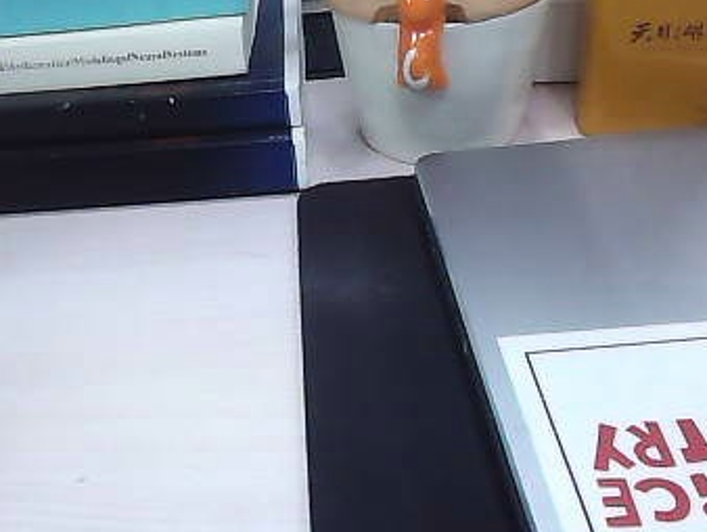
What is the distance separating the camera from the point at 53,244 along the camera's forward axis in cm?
42.1

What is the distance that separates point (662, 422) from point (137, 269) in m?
0.220

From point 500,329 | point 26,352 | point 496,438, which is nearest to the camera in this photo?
point 496,438

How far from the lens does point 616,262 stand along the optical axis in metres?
0.350

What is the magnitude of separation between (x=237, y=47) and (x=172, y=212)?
8.3cm

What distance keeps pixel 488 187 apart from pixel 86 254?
17.6cm

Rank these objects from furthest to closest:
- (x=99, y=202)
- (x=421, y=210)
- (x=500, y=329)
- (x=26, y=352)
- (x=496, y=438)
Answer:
(x=99, y=202) > (x=421, y=210) > (x=26, y=352) > (x=500, y=329) > (x=496, y=438)

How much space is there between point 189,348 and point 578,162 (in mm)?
182

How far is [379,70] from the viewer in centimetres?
43.4

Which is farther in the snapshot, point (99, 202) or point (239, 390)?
point (99, 202)

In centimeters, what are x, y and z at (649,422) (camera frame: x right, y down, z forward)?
(8.4, 4.5, 28.3)

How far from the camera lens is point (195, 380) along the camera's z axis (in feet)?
1.112

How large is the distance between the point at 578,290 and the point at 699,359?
0.048m

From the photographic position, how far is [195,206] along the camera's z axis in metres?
0.444

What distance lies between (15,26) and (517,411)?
0.300m

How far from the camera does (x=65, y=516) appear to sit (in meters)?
0.287

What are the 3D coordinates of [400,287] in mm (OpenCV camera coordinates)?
(18, 9, 377)

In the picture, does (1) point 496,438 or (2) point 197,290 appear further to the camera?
(2) point 197,290

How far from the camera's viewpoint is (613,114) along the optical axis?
0.471 meters

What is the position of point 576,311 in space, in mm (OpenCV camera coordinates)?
(74, 15, 328)

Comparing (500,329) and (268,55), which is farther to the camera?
(268,55)

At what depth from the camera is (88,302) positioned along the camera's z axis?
382 mm

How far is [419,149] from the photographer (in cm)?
45.8
